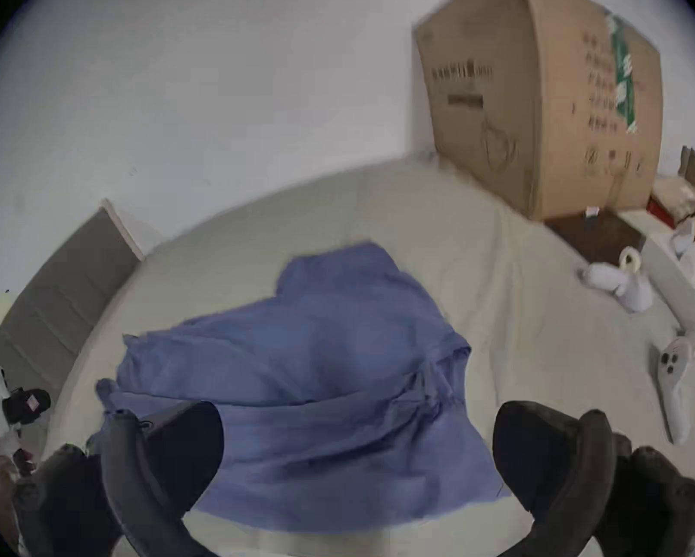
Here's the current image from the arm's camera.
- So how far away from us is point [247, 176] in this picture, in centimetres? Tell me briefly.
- In camera coordinates, point [247, 176] has a depth of 88.5 centimeters.
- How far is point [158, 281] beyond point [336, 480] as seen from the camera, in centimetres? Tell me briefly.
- The distance from the camera to point [158, 281] exceeds that to point [336, 480] by 46.9 centimeters.
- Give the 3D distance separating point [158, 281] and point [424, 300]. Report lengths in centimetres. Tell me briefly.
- Measured in 3D, the distance from point [158, 281] to point [424, 300] is 78.8 centimeters.
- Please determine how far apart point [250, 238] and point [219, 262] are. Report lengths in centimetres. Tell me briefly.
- Measured point to point, point [250, 238] and point [219, 262] are 10.7 centimeters apart.
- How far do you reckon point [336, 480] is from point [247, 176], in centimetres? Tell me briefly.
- Taking depth into account, point [336, 480] and point [247, 176] are 100.7 centimeters apart.
